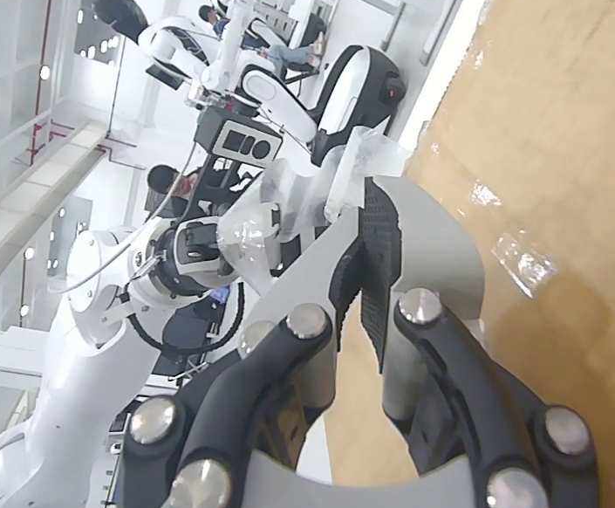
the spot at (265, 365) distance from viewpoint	8 centimeters.
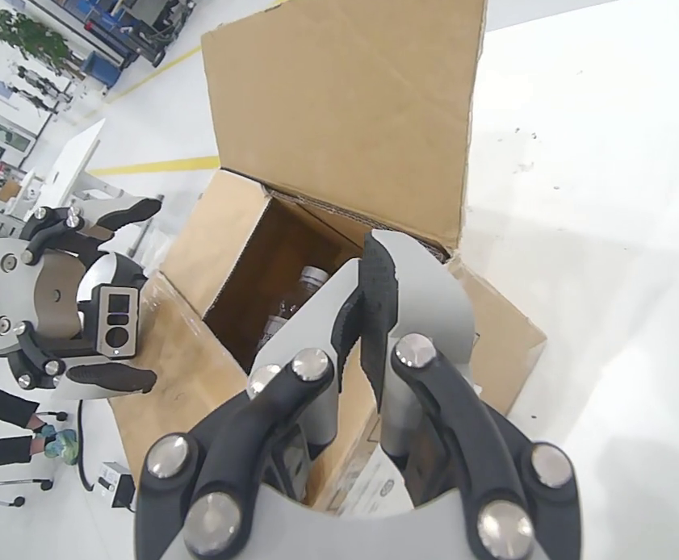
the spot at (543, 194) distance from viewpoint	32 centimeters.
